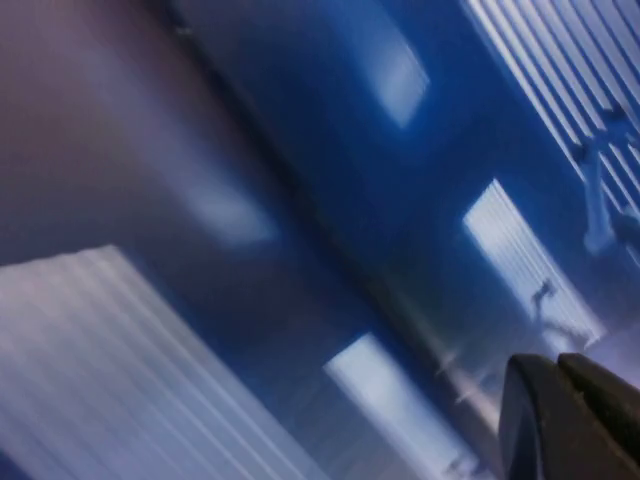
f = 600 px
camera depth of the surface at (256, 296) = 21.4 centimetres.
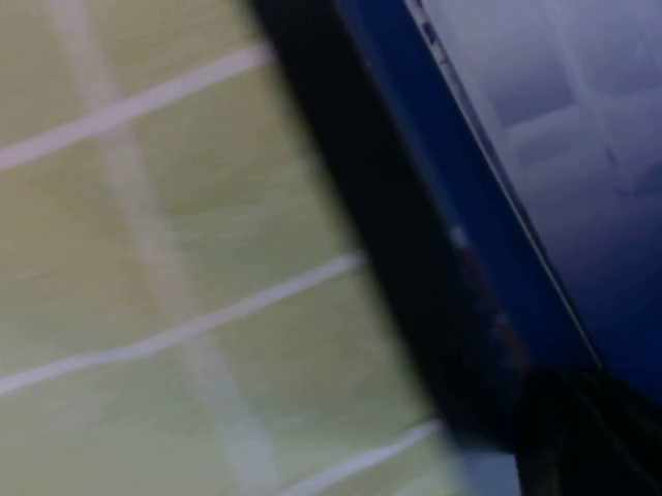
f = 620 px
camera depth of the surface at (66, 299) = 13.0 centimetres.
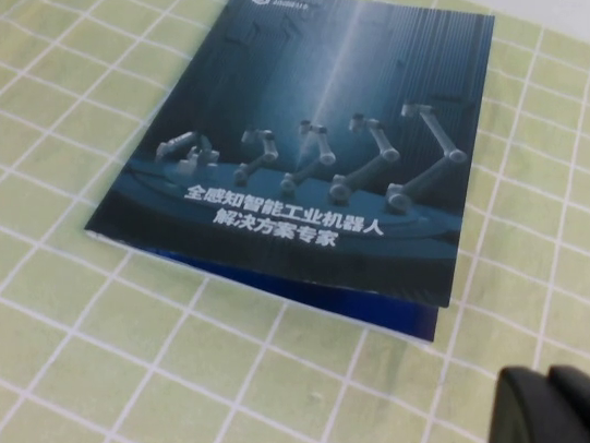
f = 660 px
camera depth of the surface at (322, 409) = 35.3 centimetres.
